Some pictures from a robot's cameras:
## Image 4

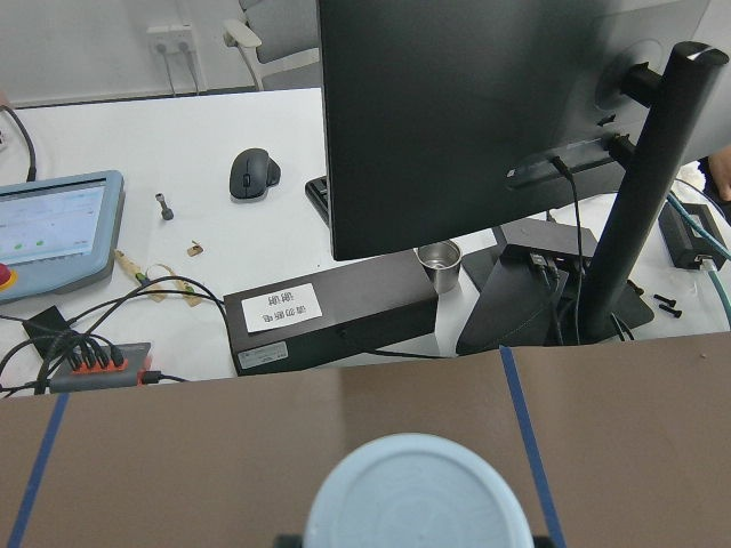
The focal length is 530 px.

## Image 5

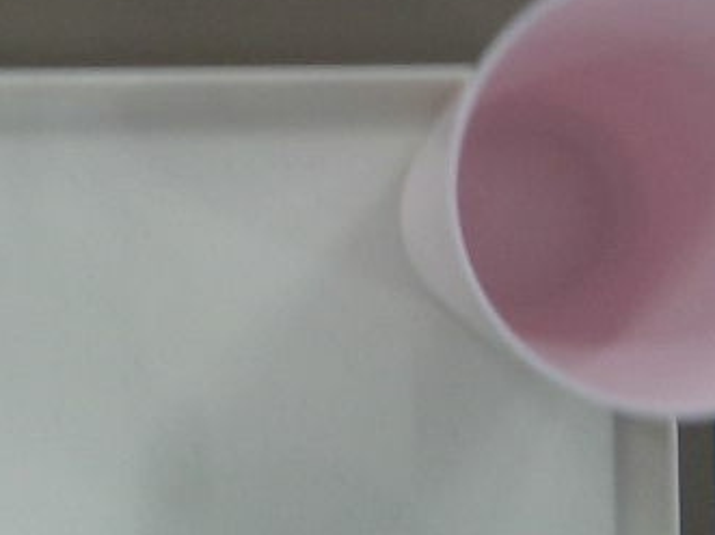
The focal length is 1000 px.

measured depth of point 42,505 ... 8.9 in
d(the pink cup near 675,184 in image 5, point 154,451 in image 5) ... 5.2 in
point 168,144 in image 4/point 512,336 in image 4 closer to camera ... point 512,336 in image 4
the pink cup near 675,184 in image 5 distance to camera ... 8.8 in
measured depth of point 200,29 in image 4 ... 82.8 in
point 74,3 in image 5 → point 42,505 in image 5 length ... 4.6 in
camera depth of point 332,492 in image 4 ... 7.3 in
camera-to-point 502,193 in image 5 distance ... 9.5 in
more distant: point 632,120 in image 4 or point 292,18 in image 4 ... point 292,18 in image 4
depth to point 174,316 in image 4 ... 25.8 in
